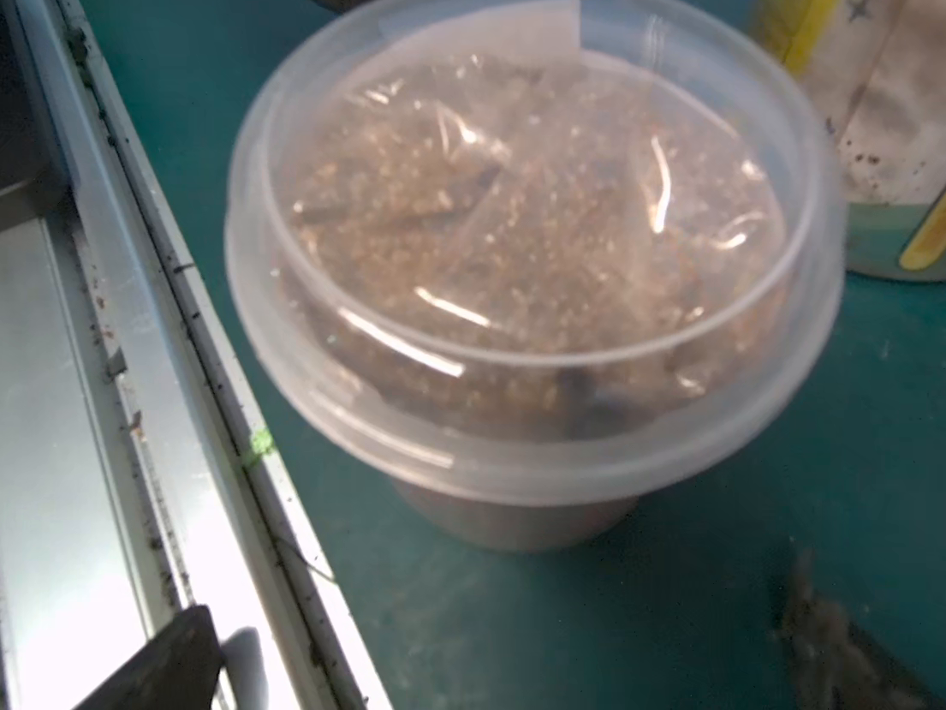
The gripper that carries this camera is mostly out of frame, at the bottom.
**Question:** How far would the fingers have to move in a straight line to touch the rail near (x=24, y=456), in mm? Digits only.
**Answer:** 107

